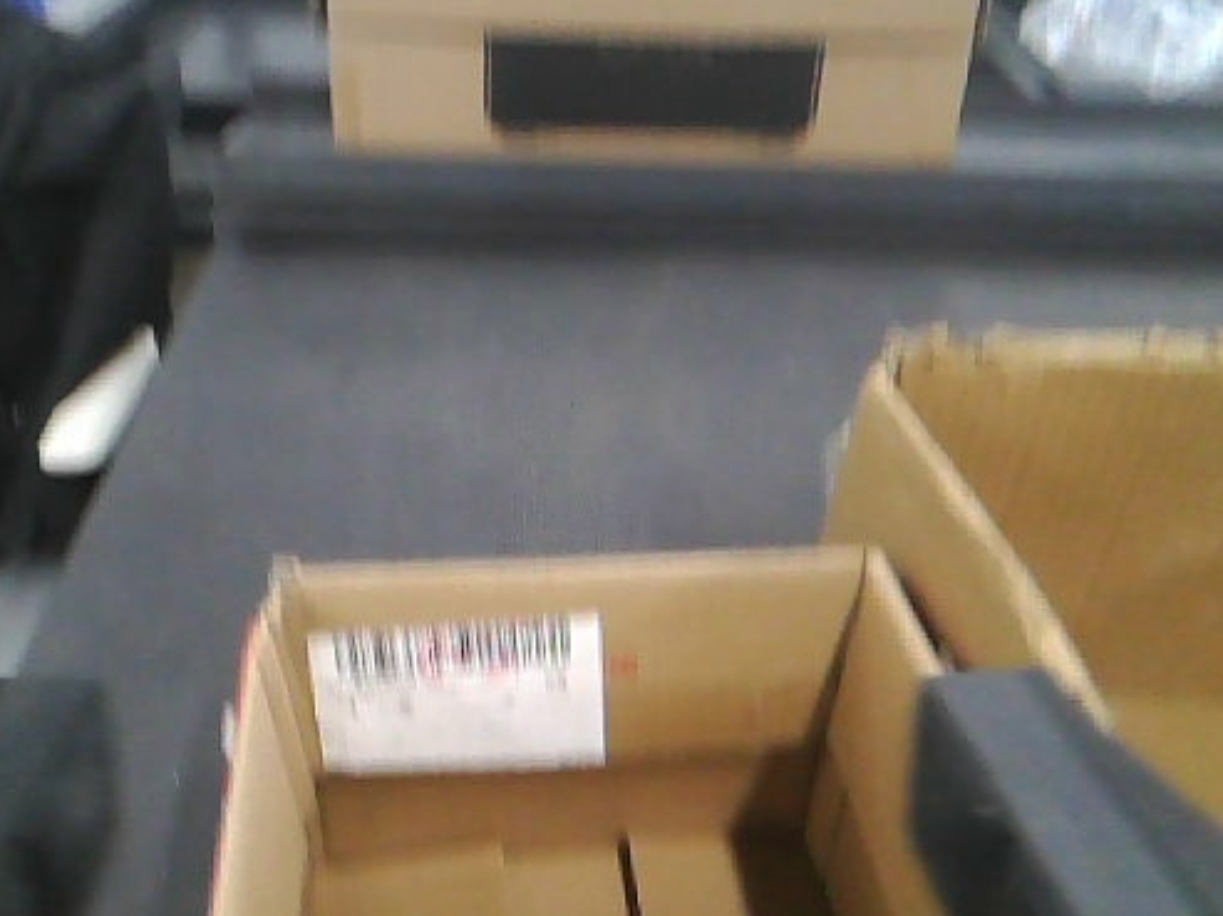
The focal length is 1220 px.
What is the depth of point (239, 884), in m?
0.309
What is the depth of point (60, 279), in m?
1.077
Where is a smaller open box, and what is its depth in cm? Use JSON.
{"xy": [559, 850], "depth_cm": 48.3}
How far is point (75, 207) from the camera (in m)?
1.053
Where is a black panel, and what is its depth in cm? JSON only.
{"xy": [653, 88], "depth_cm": 88.0}
